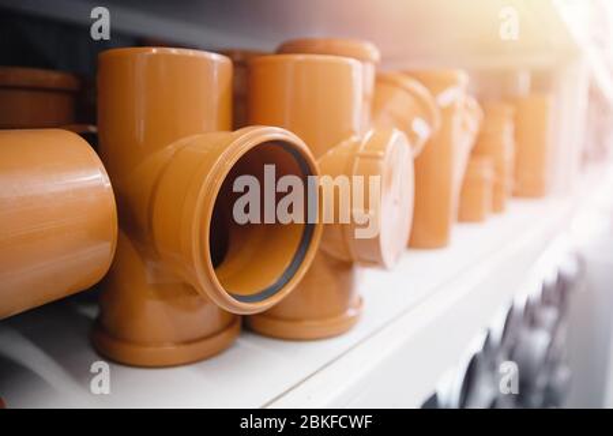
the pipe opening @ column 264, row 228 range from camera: 25.3 in
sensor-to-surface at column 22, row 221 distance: 18.8 in
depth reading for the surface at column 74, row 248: 20.1 in
